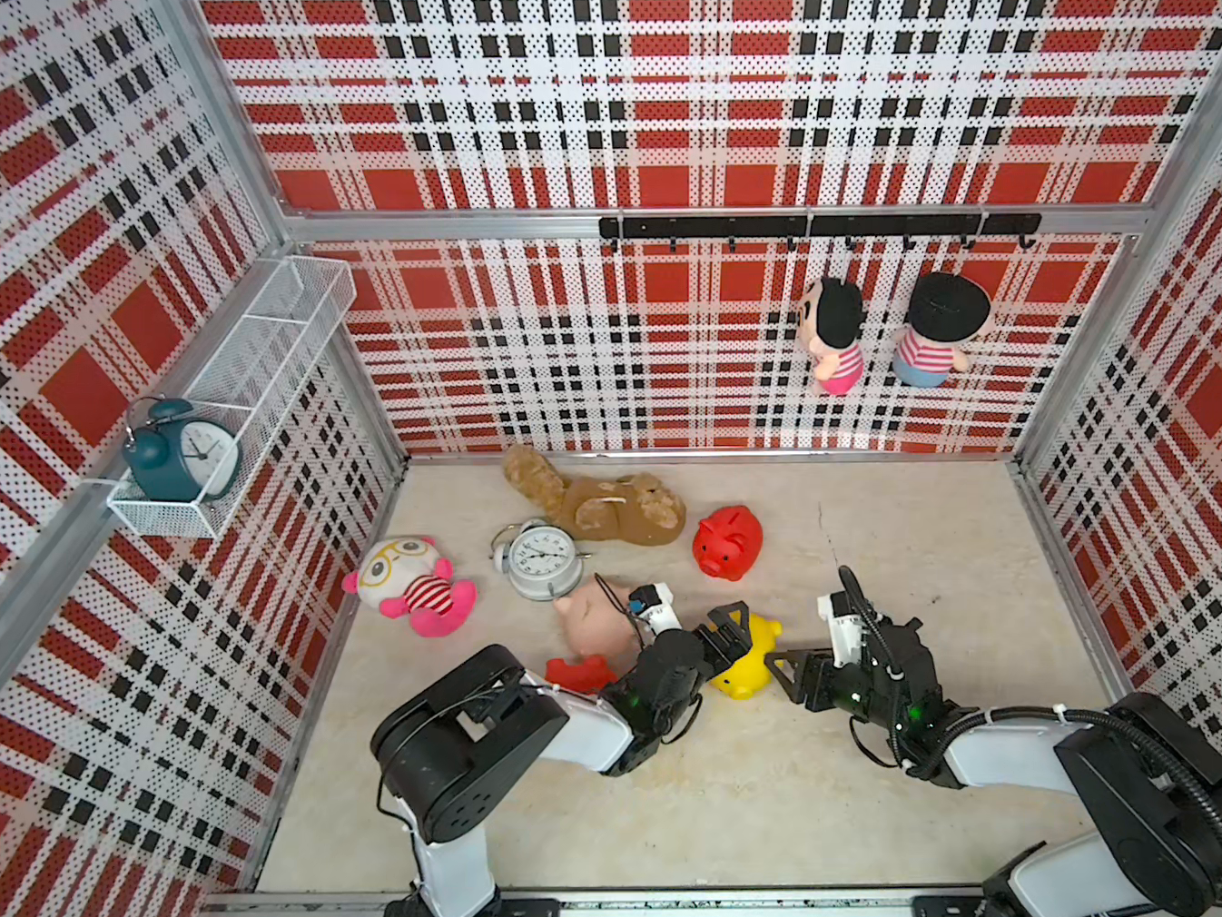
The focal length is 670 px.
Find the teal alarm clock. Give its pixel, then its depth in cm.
(174, 455), 62.2 cm
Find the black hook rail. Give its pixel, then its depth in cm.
(967, 225), 89.7 cm
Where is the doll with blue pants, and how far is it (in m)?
(945, 310), 0.941 m
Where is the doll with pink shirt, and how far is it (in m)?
(830, 310), 0.988 m
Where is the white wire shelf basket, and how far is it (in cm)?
(261, 369), 82.1 cm
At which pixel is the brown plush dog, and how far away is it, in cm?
(632, 508), 104.0 cm
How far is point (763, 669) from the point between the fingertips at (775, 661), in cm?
2.6
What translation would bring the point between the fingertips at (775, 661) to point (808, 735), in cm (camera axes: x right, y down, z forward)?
4.6, 10.3, 1.0
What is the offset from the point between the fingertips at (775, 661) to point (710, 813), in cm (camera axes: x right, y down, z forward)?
-9.0, 17.8, -5.9
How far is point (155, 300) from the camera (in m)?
0.723
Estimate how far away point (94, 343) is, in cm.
64.3
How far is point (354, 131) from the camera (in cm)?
83.6
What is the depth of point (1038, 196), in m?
0.905
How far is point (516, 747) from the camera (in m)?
0.490
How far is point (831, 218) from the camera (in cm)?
89.7
